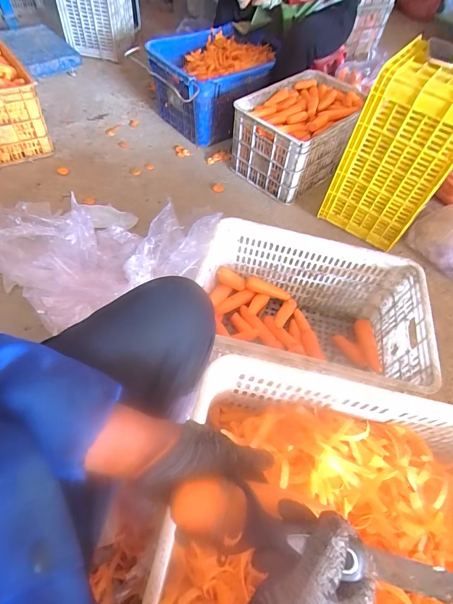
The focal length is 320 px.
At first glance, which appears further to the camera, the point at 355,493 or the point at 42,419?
the point at 355,493

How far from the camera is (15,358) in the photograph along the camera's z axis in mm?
317

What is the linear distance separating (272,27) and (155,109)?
66.5 centimetres

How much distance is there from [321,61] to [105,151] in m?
1.131

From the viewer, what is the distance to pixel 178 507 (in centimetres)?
29.8

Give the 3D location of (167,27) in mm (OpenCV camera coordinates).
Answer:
(-381, -1782, 2091)

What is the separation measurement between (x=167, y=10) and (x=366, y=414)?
8.763 feet

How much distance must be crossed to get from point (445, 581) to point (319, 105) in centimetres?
144.7

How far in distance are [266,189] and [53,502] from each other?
49.80 inches

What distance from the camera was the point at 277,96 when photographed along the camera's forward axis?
4.237 ft

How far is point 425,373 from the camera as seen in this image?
66.7 cm

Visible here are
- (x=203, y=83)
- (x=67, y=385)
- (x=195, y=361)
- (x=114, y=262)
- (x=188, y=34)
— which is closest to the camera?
(x=67, y=385)

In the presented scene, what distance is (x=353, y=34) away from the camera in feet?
6.782

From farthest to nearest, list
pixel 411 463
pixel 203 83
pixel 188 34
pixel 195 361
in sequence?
1. pixel 188 34
2. pixel 203 83
3. pixel 411 463
4. pixel 195 361

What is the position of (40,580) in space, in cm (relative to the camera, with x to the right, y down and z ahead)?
(-12.8, 19.1, 22.1)

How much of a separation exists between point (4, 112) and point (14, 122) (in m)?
0.041

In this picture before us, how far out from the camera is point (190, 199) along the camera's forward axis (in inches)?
51.46

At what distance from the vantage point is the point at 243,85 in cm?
131.9

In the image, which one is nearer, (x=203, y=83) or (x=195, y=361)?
(x=195, y=361)

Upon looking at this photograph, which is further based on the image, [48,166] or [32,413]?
[48,166]

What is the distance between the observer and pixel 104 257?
0.910 metres

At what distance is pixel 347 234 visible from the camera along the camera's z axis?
1238 millimetres

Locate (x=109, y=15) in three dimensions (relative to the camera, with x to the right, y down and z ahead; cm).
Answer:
(-66.2, -161.5, 181.3)
